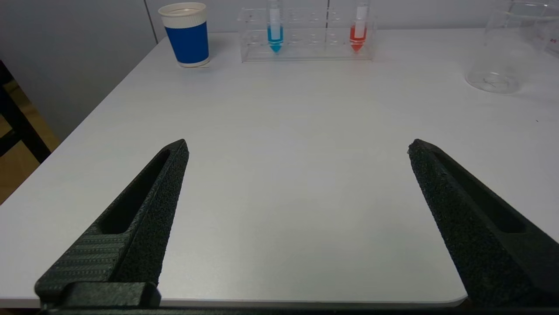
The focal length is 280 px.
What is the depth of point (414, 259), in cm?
22.0
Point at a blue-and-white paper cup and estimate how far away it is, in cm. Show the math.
Pixel: (183, 15)
Endpoints: (168, 36), (207, 33)
Apparent size = √((207 − 168)² + (36 − 33)²) = 39 px
Physical size ≈ 6.5 cm
Depth = focal length × physical size / apparent size = 280 × 6.5 / 39 = 46.7 cm
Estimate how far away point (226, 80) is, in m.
0.464
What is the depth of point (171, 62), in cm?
53.1
